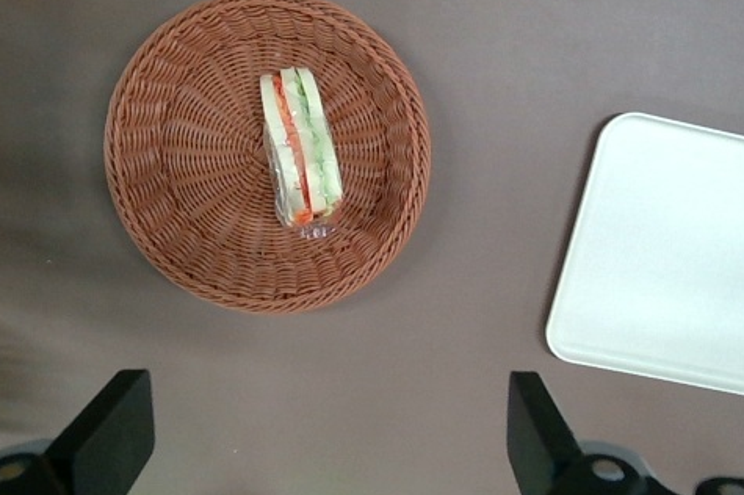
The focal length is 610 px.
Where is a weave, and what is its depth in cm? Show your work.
Pixel: (174, 160)
Edges: (110, 192), (424, 113)
Span in the image = √((424 − 110)² + (192 − 113)²) = 324 px
Real span ≈ 29.7 cm
Depth = focal length × real span ÷ span in the image = 610 × 29.7 ÷ 324 = 55.9 cm
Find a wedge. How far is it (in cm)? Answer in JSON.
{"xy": [301, 148], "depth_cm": 51.7}
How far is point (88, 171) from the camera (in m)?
0.604
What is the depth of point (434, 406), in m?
0.652
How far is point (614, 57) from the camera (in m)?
0.592
